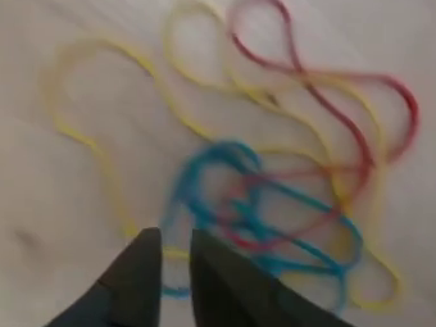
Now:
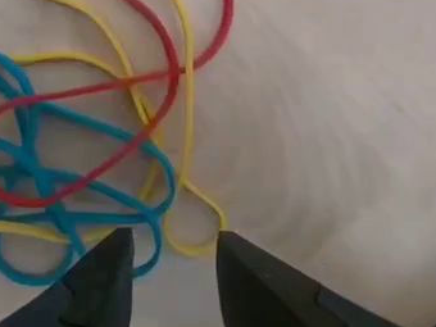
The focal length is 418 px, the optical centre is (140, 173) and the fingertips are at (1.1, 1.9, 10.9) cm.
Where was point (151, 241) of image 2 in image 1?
[336, 291]
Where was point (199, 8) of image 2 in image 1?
[390, 121]
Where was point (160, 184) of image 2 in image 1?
[348, 247]
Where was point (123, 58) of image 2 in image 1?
[329, 154]
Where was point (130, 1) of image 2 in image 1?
[338, 117]
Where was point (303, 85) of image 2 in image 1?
out of view
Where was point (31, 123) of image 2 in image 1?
[257, 193]
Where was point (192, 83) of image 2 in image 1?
[382, 175]
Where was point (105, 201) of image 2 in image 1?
[304, 255]
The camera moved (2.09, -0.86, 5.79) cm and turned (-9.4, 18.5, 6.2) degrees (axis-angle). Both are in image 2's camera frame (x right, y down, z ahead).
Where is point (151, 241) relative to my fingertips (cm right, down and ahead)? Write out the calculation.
Match in image 1: (336, 291)
Lens distortion: small
Corrected for the turn = (336, 291) rotated by (9.4, -18.5, -6.2) degrees = (192, 200)
Disparity in x = 192 - 151 = 41 px
Pixels from centre = 192 - 140 = 52 px
Depth = (focal length × move right - pixels from centre × move ahead) / disparity = (418 × 2.09 - 52 × 5.79) / 41 = (873.62 - 301.08) / 41 = 572.54 / 41 = 14.0 cm
Right of the camera = (x - centre x) × depth / focal length = (151 - 140) × 14.0 / 418 = 0.4 cm
Down from the camera = (y - centre y) × depth / focal length = (241 - 173) × 14.0 / 418 = 2.3 cm
Offset = (right, down, depth) - fingertips = (0.4, 2.3, 14.0) - (1.1, 1.9, 10.9) = (-0.7, 0.4, 3.1) cm
Between the fingers? no
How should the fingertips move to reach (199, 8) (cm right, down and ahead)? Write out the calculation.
Match in image 1: (390, 121)
Lens distortion: small
Corrected for the turn = (390, 121) rotated by (9.4, -18.5, -6.2) degrees = (228, 42)
Disparity in y = 42 - 8 = 34 px
Pixels from centre = 42 - 173 = -131 px
Depth = (focal length × move down - pixels from centre × move ahead) / disparity = (418 × (-0.86) - (-131) × 5.79) / 34 = (-359.48 - (-758.49)) / 34 = 399.01 / 34 = 11.7 cm
Right of the camera = (x - centre x) × depth / focal length = (199 - 140) × 11.7 / 418 = 1.7 cm
Down from the camera = (y - centre y) × depth / focal length = (8 - 173) × 11.7 / 418 = -4.6 cm
Offset = (right, down, depth) - fingertips = (1.7, -4.6, 11.7) - (1.1, 1.9, 10.9) = (0.6, -6.5, 0.8) cm
Between the fingers? no
